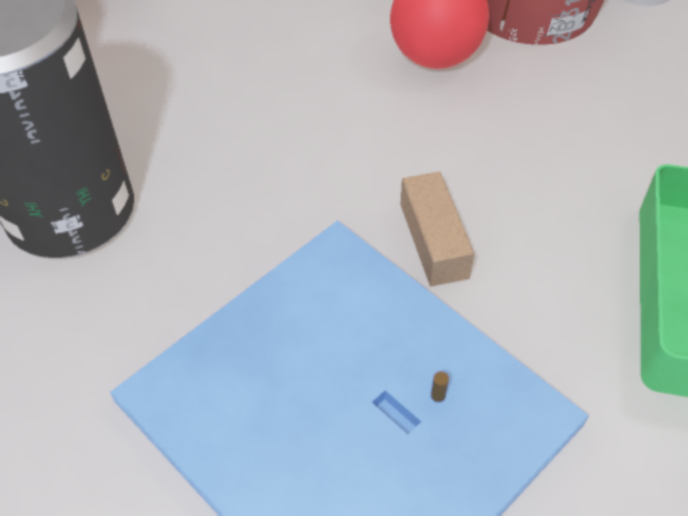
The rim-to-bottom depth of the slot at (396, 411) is 0.008 metres.
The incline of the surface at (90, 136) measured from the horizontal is 90 degrees.
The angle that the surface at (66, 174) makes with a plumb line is 0 degrees.
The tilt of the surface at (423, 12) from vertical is 39 degrees.
